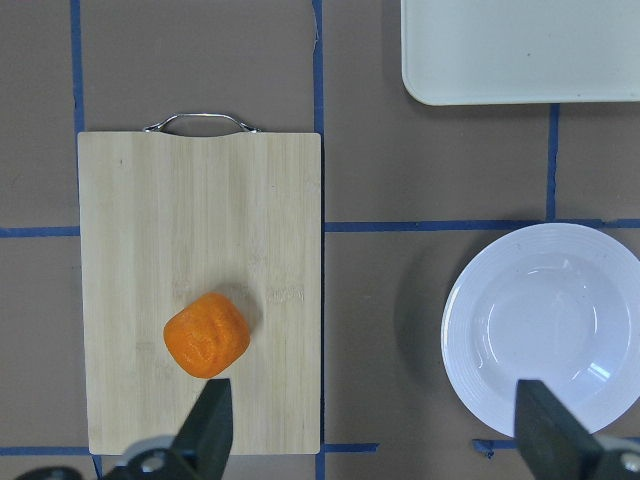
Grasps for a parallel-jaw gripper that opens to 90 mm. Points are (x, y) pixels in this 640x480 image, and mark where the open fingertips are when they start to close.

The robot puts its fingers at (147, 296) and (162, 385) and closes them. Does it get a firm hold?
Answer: No

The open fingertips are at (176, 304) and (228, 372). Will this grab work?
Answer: Yes

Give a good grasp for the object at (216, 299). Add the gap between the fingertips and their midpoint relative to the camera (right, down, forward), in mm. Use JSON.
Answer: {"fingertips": [[164, 319], [251, 350]], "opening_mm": 90, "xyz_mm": [-114, 94, 455]}

